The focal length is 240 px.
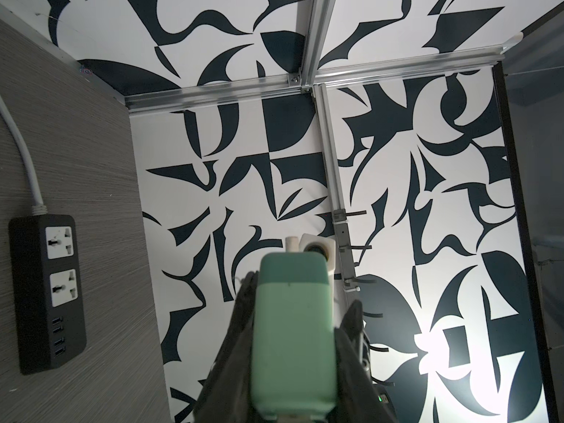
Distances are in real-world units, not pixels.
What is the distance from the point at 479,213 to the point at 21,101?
3.058 ft

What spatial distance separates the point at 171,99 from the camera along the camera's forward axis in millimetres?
586

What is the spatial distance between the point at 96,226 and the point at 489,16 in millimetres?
857

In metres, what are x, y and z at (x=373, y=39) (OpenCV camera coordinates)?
(0.198, -0.350, 0.516)

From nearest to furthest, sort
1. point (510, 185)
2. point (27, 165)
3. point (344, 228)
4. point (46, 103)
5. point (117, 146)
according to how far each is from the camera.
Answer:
1. point (27, 165)
2. point (46, 103)
3. point (117, 146)
4. point (344, 228)
5. point (510, 185)

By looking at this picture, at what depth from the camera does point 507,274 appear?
2.131 feet

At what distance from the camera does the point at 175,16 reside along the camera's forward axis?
39.0 cm

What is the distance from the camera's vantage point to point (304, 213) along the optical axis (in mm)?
624

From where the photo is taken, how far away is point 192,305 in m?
0.61

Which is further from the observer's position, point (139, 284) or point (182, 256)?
point (182, 256)

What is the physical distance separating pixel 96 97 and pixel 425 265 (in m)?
0.81

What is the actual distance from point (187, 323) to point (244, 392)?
61.8cm

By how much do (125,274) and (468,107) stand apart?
90.5cm

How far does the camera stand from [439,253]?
64.1cm

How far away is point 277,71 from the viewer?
58.9cm

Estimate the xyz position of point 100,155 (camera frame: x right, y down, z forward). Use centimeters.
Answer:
(-32.3, -9.3, 44.3)

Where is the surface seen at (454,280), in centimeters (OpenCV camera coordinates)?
(46.1, 17.2, 64.3)

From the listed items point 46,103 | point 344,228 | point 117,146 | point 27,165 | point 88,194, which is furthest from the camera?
point 344,228

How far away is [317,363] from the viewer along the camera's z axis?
6.5 centimetres

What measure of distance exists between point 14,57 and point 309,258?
44.9cm

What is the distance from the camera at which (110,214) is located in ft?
1.47

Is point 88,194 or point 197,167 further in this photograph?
point 197,167

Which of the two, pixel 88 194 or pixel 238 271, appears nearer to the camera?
pixel 88 194
